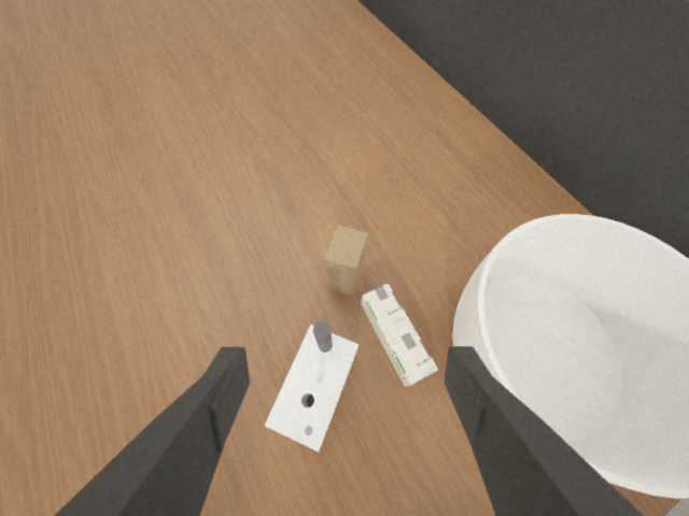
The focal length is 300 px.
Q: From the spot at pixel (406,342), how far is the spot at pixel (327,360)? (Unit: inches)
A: 3.4
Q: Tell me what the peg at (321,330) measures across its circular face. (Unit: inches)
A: 0.6
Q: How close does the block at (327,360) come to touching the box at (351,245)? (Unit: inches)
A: 2.3
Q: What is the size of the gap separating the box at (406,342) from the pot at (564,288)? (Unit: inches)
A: 0.9
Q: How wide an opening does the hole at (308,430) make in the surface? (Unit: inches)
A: 0.3
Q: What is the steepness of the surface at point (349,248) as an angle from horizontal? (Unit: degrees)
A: 0
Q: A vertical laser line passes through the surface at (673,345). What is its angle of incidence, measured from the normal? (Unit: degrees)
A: 83
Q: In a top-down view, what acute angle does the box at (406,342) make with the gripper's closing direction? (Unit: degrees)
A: 64
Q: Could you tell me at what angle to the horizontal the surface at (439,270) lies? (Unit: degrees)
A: 0
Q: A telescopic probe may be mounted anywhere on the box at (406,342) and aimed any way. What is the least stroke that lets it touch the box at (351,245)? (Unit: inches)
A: 0.5
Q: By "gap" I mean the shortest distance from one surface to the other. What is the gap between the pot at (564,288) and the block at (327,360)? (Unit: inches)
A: 3.9
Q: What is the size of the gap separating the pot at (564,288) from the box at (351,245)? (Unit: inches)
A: 4.2
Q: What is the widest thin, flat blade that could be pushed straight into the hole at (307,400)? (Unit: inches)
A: 0.5
